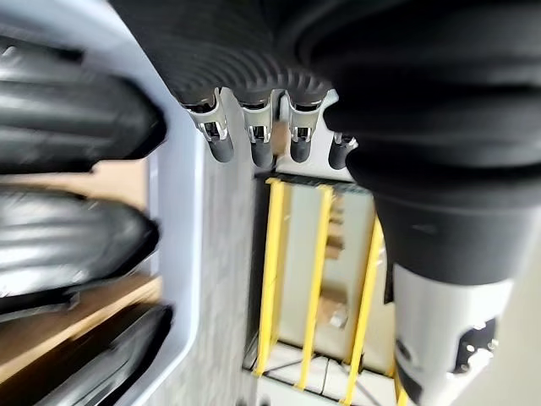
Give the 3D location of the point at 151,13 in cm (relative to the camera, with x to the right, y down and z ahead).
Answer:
(-2.9, -4.8, 6.2)

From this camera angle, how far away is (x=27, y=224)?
256 mm

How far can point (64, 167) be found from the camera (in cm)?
28.0

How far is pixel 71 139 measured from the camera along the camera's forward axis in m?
0.279

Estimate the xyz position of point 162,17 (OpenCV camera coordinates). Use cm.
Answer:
(-2.7, -4.8, 6.3)

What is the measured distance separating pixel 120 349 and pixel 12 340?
0.109 meters

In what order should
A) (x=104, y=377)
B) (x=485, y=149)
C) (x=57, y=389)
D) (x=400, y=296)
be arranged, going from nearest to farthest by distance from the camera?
(x=485, y=149) < (x=400, y=296) < (x=57, y=389) < (x=104, y=377)

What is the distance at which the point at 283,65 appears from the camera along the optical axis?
2.90 inches

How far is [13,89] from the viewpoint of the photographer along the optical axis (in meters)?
0.230

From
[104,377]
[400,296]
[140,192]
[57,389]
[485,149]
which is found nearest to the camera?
[485,149]

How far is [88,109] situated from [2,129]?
0.257ft

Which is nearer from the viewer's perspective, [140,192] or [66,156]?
[66,156]

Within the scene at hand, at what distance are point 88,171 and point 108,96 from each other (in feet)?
0.286

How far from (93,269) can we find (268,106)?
0.990ft

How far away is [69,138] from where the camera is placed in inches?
10.93

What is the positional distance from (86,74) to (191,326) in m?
0.397

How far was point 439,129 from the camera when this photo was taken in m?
0.046

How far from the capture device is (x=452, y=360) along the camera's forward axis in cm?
6.2

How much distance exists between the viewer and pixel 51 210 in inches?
10.70

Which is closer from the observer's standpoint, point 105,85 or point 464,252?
point 464,252

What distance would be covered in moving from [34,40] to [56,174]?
12.3 cm

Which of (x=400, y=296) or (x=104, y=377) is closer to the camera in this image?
(x=400, y=296)

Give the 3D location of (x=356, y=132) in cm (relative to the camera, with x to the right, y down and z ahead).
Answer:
(1.8, -2.0, 6.1)
